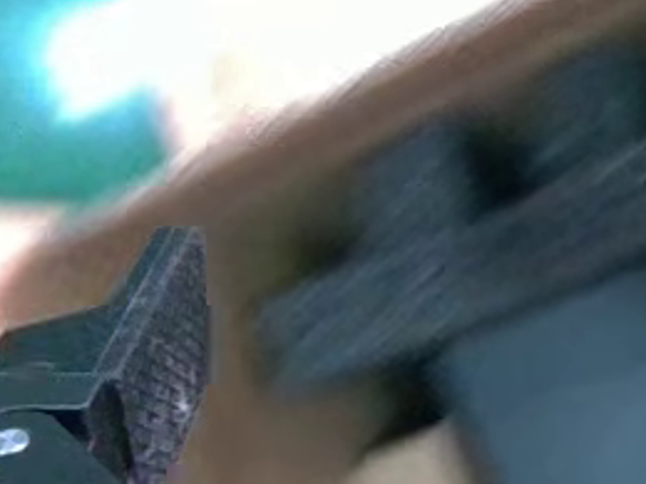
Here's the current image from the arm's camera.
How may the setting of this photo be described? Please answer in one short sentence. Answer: The setting is a heavily blurred close-up in which the surroundings cannot be clearly identified.
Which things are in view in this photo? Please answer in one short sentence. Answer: A textured gripper finger, a brown edge or band, a blurred dark grey object, a blue-grey surface and a green area with a bright glare are in view.
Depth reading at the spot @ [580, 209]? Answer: about 0.399 m
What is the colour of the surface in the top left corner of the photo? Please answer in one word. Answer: Green
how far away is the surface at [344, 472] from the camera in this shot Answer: about 0.515 m
